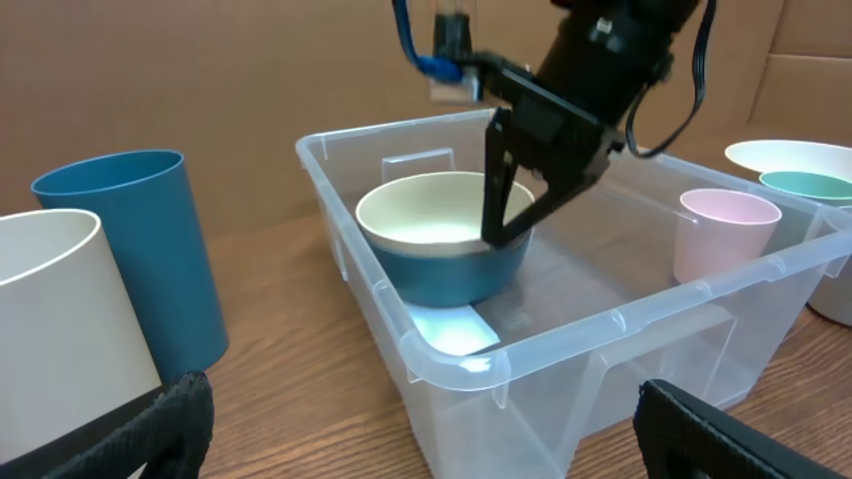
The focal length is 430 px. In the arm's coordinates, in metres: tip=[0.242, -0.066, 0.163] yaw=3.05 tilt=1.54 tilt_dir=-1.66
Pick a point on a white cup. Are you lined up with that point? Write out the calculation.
White cup: pixel (77, 367)
Going straight down, the gripper lands: below the image
Offset right in the image ≈ -0.172 m
Offset up in the image ≈ 0.085 m
Image right, in the arm's axes = (cos(yaw), sin(yaw)) = (cos(3.05), sin(3.05)) = (-0.996, 0.091)
Image up, in the arm's axes = (-sin(yaw), cos(yaw)) = (-0.091, -0.996)
Move = offset right × image right + offset up × image up = -0.172 × (-0.996, 0.091) + 0.085 × (-0.091, -0.996) = (0.164, -0.100) m
New position = tip + move = (0.242, -0.066) + (0.164, -0.100) = (0.406, -0.166) m
Length of the move = √(0.164² + (-0.100)²) = 0.192 m
Lined up (within 0.02 m)? 0.192 ≥ 0.02, so no
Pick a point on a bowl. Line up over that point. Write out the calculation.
Bowl: pixel (418, 214)
Going straight down, the gripper lands: below the image
Offset right in the image ≈ -0.017 m
Offset up in the image ≈ 0.359 m
Image right, in the arm's axes = (cos(yaw), sin(yaw)) = (cos(3.05), sin(3.05)) = (-0.996, 0.091)
Image up, in the arm's axes = (-sin(yaw), cos(yaw)) = (-0.091, -0.996)
Move = offset right × image right + offset up × image up = -0.017 × (-0.996, 0.091) + 0.359 × (-0.091, -0.996) = (-0.016, -0.359) m
New position = tip + move = (0.242, -0.066) + (-0.016, -0.359) = (0.226, -0.425) m
Length of the move = √((-0.016)² + (-0.359)²) = 0.359 m
Lined up before the move (within 0.02 m)? 0.359 ≥ 0.02, so no
